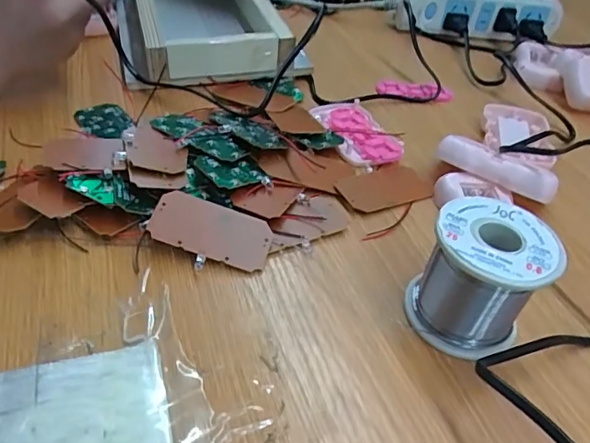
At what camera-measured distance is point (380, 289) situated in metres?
0.304

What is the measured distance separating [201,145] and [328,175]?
9.4 cm

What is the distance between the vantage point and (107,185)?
318 mm

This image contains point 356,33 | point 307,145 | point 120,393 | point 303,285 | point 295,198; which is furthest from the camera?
point 356,33

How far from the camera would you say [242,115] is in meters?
0.414

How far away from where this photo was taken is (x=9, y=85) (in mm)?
416

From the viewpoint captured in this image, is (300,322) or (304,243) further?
(304,243)

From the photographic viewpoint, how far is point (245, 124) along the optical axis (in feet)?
1.308

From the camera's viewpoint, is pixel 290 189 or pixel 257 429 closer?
pixel 257 429

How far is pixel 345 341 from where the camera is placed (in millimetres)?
273

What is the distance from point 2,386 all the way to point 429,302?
0.222 meters

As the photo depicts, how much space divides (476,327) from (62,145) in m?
0.288

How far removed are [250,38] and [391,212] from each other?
22.2 centimetres

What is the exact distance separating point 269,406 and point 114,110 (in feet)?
0.928

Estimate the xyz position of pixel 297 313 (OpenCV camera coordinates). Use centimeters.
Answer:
(0.1, 5.2, 28.3)

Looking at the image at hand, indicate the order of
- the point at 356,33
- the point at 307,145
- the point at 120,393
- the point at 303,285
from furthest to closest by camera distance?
the point at 356,33 → the point at 307,145 → the point at 303,285 → the point at 120,393

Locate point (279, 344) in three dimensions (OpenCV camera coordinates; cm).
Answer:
(-0.8, 6.5, 26.5)

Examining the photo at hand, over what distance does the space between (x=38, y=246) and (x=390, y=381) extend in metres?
0.223

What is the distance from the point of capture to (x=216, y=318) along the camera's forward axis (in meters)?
0.274

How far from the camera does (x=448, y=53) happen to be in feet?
1.950

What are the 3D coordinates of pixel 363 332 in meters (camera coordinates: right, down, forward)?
(0.038, 0.062, 0.279)

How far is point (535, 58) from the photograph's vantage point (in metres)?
0.584

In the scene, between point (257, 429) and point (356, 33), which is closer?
point (257, 429)
